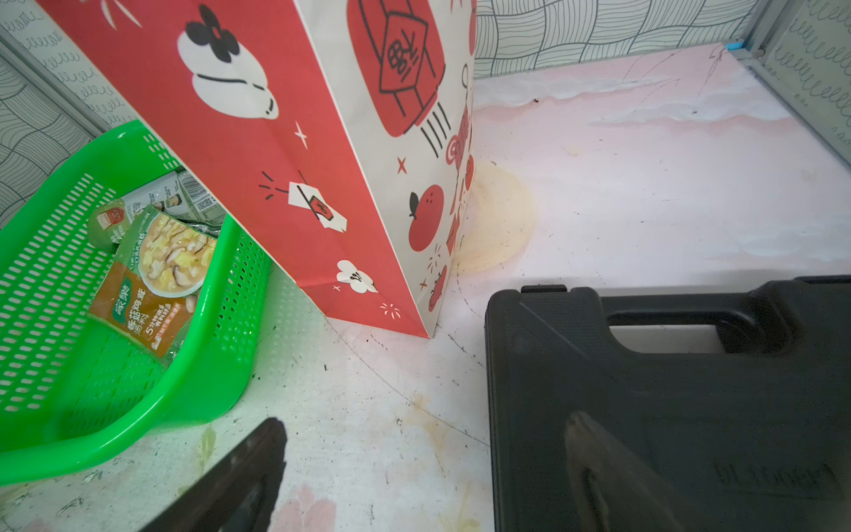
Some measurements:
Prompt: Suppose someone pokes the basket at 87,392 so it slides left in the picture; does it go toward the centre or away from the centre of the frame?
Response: Away from the centre.

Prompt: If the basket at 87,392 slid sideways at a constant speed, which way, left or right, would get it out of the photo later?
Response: Right.

